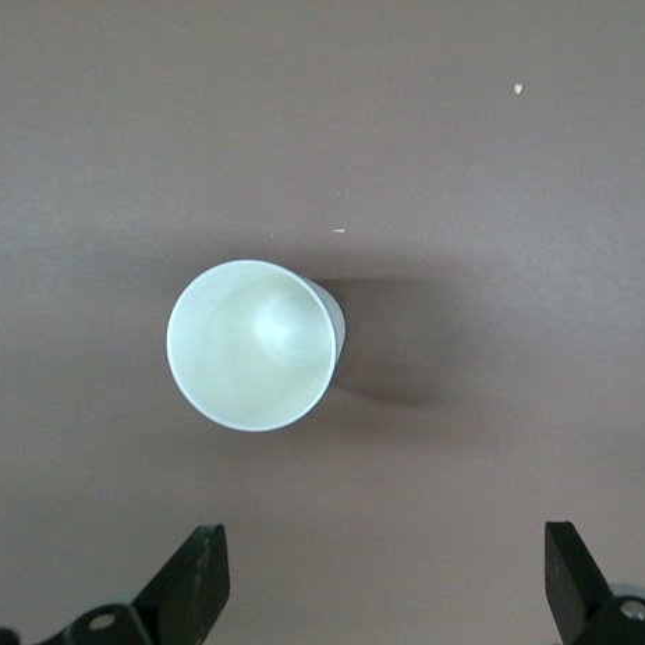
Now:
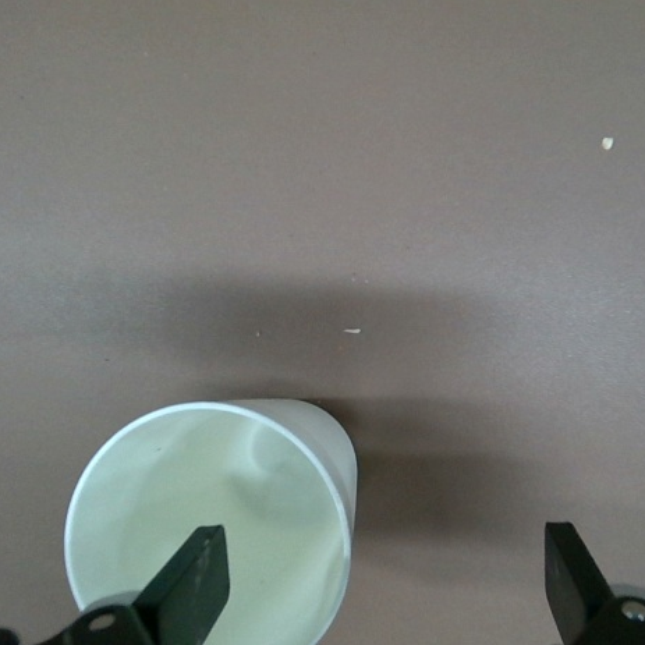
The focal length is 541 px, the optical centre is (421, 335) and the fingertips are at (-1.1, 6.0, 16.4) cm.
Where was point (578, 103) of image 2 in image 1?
[497, 59]
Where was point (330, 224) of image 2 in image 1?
[320, 154]
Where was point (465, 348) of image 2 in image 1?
[419, 241]
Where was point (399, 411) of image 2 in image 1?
[375, 289]
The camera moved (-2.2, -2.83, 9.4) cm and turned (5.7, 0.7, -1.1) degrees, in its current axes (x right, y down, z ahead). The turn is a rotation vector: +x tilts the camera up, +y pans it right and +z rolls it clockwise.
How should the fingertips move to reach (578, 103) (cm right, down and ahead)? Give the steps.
Same point in image 1: (497, 59)
Lens distortion: small
Without the rotation = (497, 59) rotated by (-5.7, -0.7, 1.1) degrees = (492, 125)
Shift in x = 492 - 578 = -86 px
Pixels from centre = 492 - 421 = 71 px
Depth = (focal length * move right - pixels from centre * move ahead) / shift = (541 * (-2.2) - 71 * 9.4) / (-86) = (-1190.2 - 667.4) / (-86) = -1857.6 / (-86) = 21.6 cm
Right of the camera = (x - centre x) * depth / focal length = (578 - 421) * 21.6 / 541 = 6.3 cm
Down from the camera = (y - centre y) * depth / focal length = (103 - 335) * 21.6 / 541 = -9.3 cm
From the fingertips = (right, down, depth) - fingertips = (6.3, -9.3, 21.6) - (-1.1, 6.0, 16.4) = (7.4, -15.3, 5.2) cm
Between the fingers? no
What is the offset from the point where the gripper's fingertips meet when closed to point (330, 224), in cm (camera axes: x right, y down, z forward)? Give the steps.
Same point in image 1: (320, 154)
Lens distortion: small, but there's too little parallax to triangulate reliably
Depth: about 22.0 cm
Right of the camera = (x - centre x) * depth / focal length = (330 - 421) * 22.0 / 541 = -3.7 cm
Down from the camera = (y - centre y) * depth / focal length = (224 - 335) * 22.0 / 541 = -4.5 cm
From the fingertips = (right, down, depth) - fingertips = (-3.7, -4.5, 22.0) - (-1.1, 6.0, 16.4) = (-2.6, -10.5, 5.6) cm
Between the fingers? no
